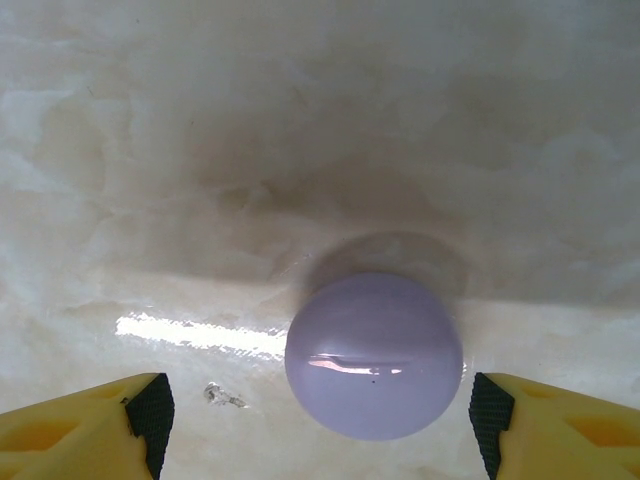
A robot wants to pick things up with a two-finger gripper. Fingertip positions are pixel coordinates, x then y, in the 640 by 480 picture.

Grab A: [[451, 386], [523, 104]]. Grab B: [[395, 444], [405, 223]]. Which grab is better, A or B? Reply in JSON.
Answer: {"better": "B", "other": "finger_hits_object"}

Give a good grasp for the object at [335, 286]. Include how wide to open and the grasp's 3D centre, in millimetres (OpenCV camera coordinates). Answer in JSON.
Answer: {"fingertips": [[254, 351], [495, 335]], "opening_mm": 72, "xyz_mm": [15, 30, 117]}

